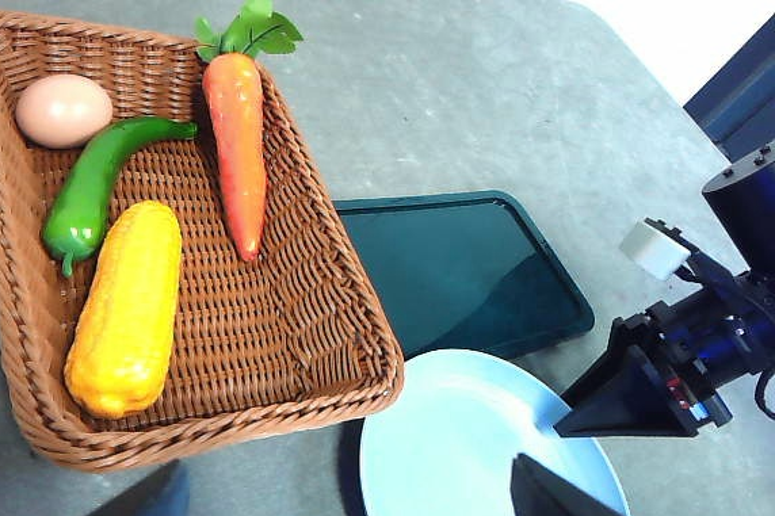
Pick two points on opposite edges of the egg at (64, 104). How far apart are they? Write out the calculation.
Actual span ≈ 4.3 cm
Edges: (64, 75), (64, 148)
Apparent span = 148 - 75 = 73 px
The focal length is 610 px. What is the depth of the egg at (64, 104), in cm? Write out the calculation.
Distance from the camera = focal length × actual span / apparent span = 610 × 4.3 / 73 = 35.9 cm
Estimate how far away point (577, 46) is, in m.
0.935
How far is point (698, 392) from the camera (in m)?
0.374
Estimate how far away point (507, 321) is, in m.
0.509
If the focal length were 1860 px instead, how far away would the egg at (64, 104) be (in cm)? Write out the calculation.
Distance from the camera = focal length × actual span / apparent span = 1860 × 4.3 / 73 = 109.6 cm
